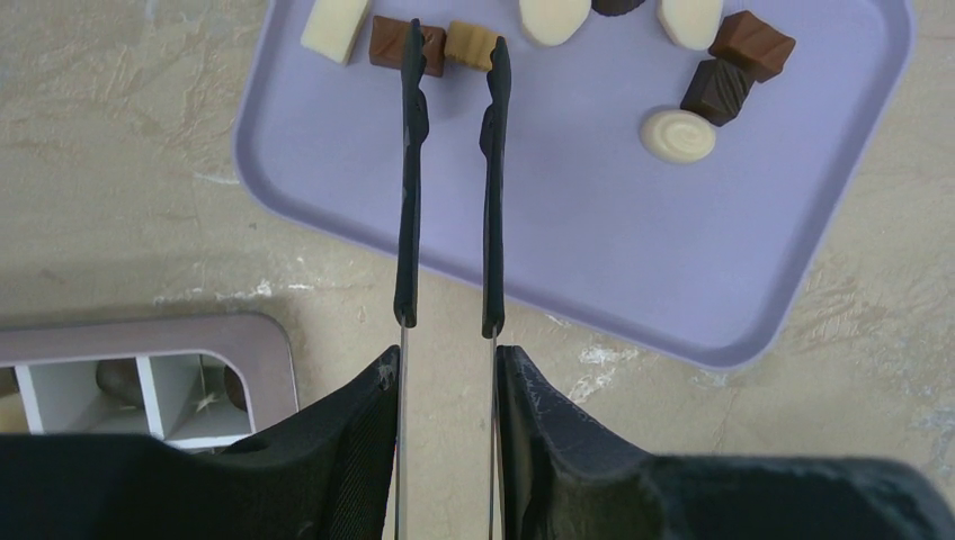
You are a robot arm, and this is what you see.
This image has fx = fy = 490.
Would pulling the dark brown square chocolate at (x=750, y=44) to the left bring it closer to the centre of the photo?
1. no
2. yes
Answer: 2. yes
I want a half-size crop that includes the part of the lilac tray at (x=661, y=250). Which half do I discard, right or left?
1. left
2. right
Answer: 1. left
